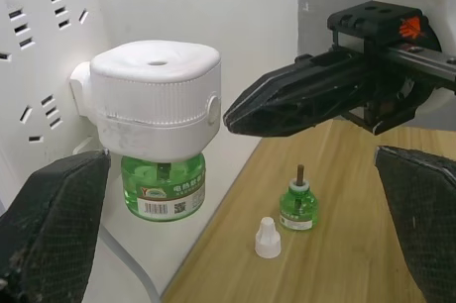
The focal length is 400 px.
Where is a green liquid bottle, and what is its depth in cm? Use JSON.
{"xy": [163, 187], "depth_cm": 17.7}
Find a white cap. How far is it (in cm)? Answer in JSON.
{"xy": [267, 238], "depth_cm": 38.5}
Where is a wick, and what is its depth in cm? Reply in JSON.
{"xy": [300, 173], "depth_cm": 41.2}
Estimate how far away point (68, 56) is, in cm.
20.0
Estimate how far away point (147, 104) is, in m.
0.158
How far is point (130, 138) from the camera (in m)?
0.167
